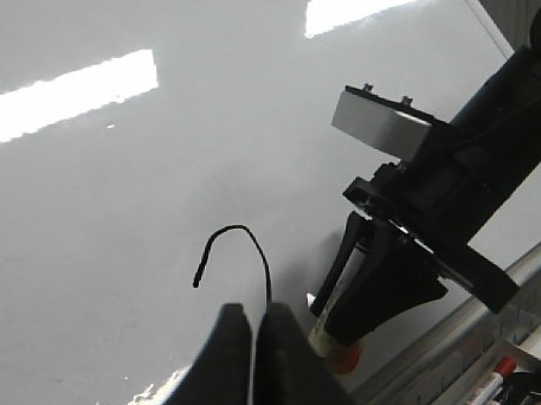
how far do the fingers have to go forward to get to the board near x=53, y=251
Report lengths in centimetres.
The approach depth from the fingertips to the board near x=53, y=251 is about 22.0 cm.
I need to line up with the board near x=53, y=251. How far sideways? Report lengths in centimetres.
Taken left-right from the claw, the board near x=53, y=251 is located 11.8 cm left.
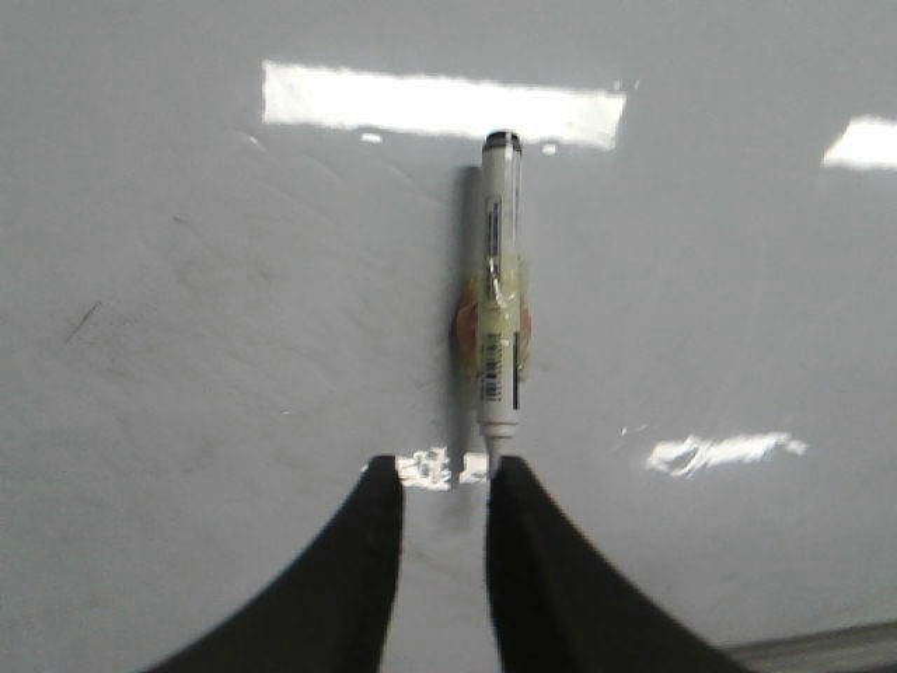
how far do the fingers have to go forward to get to the white marker near x=498, y=295
Report lengths in centimetres.
The approach depth from the fingertips to the white marker near x=498, y=295 is about 14.0 cm.
I need to line up with the white marker near x=498, y=295. How far sideways? Report lengths in centimetres.
Taken left-right from the claw, the white marker near x=498, y=295 is located 2.0 cm right.
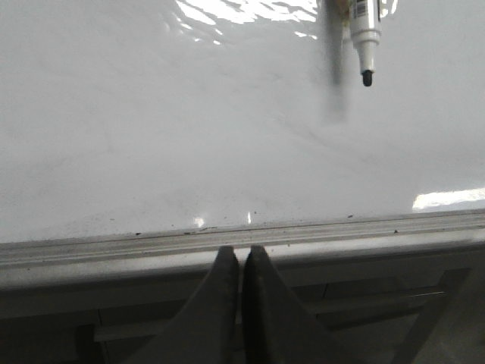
how far do the fingers have to go forward to get to the marker near x=365, y=34
Report lengths in centimetres.
The approach depth from the fingertips to the marker near x=365, y=34 is about 11.0 cm.
I need to line up with the marker near x=365, y=34. How far sideways? Report lengths in centimetres.
Taken left-right from the claw, the marker near x=365, y=34 is located 6.6 cm right.
